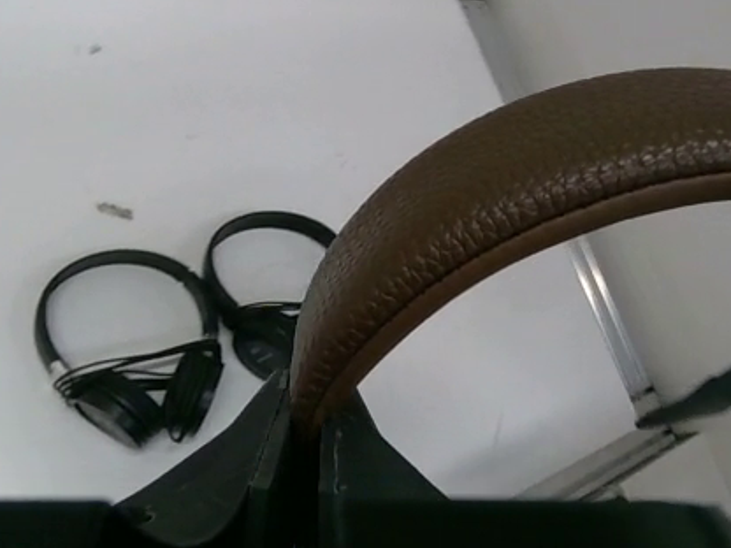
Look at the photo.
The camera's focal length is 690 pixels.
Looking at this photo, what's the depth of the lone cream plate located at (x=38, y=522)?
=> I can't find the lone cream plate in this picture.
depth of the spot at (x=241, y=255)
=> ~65.8 cm.
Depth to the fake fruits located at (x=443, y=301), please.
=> I can't tell, because I don't see any fake fruits.
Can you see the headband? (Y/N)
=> Y.
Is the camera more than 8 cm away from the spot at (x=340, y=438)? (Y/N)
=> Y.
